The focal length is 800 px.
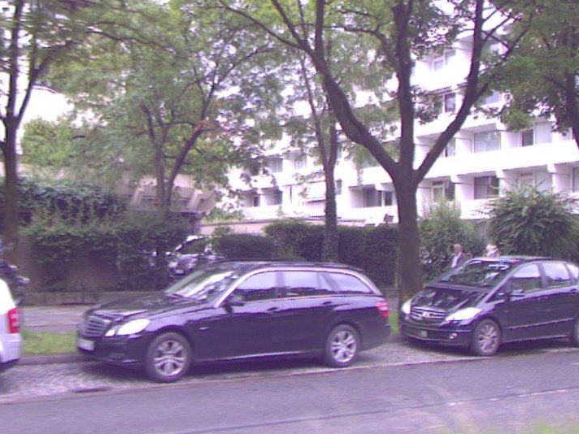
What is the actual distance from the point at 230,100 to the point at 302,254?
7012mm

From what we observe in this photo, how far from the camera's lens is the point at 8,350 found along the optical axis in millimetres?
9177

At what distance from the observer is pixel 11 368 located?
10.2 meters

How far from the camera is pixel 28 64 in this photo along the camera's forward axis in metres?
12.9

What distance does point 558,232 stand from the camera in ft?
103

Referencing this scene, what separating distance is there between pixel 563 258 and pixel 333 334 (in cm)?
2305

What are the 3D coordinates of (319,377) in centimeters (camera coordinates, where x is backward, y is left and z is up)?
(-1038, -37, -199)

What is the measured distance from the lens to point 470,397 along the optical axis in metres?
8.67

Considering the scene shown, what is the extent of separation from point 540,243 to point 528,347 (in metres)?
17.7

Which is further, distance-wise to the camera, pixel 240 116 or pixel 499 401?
pixel 240 116

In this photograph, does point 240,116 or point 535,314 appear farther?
point 240,116

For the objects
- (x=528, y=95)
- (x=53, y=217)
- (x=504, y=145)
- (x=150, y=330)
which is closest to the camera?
(x=150, y=330)

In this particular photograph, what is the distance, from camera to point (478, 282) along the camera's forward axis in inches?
542

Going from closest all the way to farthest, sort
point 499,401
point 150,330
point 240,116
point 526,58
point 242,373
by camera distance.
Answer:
1. point 499,401
2. point 150,330
3. point 242,373
4. point 526,58
5. point 240,116

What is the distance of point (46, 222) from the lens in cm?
1927

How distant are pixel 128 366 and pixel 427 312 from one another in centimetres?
558

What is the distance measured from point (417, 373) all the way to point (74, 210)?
12.1m

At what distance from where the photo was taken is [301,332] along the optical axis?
11.6 m

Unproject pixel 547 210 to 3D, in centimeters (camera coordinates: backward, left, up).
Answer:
(-3153, -970, 22)

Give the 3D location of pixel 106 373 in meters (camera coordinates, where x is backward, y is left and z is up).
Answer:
(-10.20, 2.39, -1.96)

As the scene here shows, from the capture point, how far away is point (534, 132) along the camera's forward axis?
1840 inches

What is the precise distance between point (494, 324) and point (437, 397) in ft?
18.0

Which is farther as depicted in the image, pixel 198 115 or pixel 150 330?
pixel 198 115
